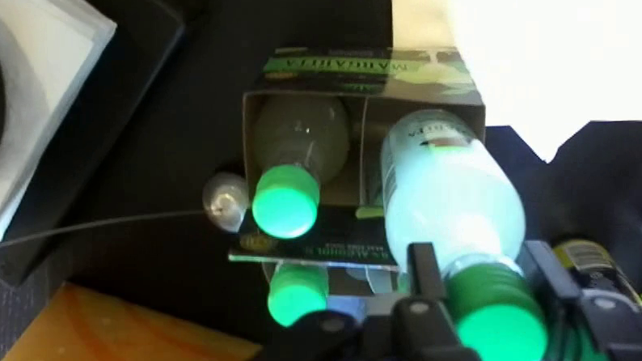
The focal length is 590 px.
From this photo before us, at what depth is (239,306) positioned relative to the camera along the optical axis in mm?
464

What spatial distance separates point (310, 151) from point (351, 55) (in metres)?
0.10

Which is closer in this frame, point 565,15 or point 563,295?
point 563,295

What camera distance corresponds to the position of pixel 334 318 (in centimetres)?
11.7

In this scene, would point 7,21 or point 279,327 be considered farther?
point 279,327

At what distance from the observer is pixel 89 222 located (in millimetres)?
441

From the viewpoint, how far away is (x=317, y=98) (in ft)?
0.94

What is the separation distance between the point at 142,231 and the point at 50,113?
0.15 meters

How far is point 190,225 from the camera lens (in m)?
0.44

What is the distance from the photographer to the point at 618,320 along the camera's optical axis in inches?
4.55

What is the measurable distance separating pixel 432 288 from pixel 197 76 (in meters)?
0.30

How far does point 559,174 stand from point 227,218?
0.765 ft

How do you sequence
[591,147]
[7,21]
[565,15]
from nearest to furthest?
[7,21] → [565,15] → [591,147]

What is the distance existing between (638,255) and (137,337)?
1.233ft

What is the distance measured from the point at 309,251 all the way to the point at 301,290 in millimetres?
20

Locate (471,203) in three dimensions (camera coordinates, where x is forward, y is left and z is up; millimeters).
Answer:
(188, -49, -7)

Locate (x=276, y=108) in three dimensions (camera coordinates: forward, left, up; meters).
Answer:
(0.290, 0.021, 0.035)

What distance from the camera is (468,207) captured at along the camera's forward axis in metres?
0.19

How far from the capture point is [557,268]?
0.14m

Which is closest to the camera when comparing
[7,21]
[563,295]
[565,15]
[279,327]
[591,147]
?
[563,295]

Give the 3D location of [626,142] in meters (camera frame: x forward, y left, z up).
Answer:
(0.395, -0.210, 0.027)

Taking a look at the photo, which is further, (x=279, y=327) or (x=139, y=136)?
(x=279, y=327)

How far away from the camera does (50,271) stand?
0.46m
